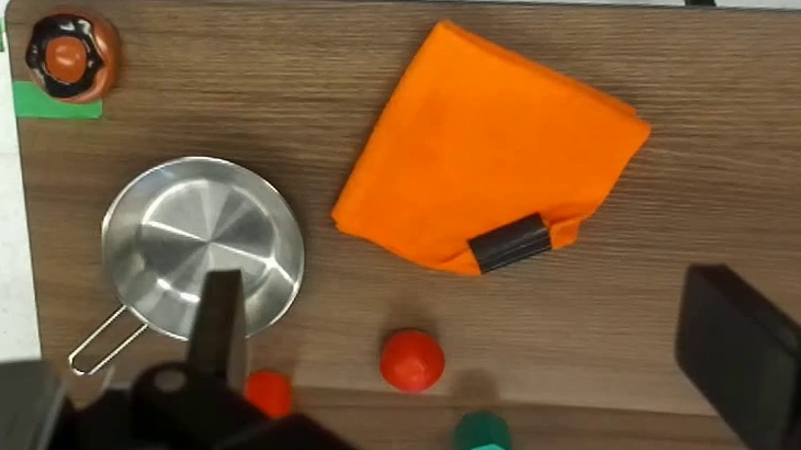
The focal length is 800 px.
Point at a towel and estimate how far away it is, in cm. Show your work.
Pixel: (492, 145)
Endpoints: (379, 115), (586, 219)
Size in the image = sqrt((586 - 379)^2 + (219 - 115)^2) = 232 px
True size ≈ 15.8 cm
Depth = focal length * true size / size in the image = 800 * 15.8 / 232 = 54.5 cm
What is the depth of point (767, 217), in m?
0.55
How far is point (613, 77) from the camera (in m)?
0.52
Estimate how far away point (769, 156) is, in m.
0.53
